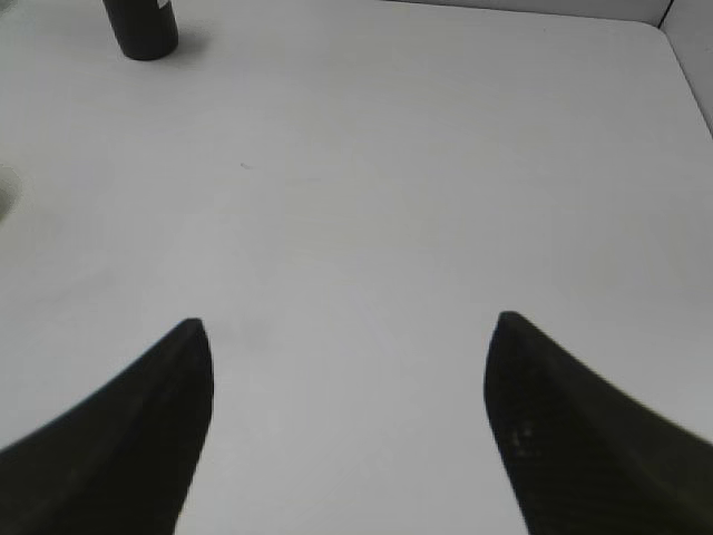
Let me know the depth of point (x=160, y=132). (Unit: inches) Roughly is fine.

Its depth is about 19 in.

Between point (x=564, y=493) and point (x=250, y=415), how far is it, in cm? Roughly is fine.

About 27 cm.

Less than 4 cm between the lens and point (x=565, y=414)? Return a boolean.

false

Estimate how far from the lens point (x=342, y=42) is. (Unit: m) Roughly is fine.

It's 0.56 m away.

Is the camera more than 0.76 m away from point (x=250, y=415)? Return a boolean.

false

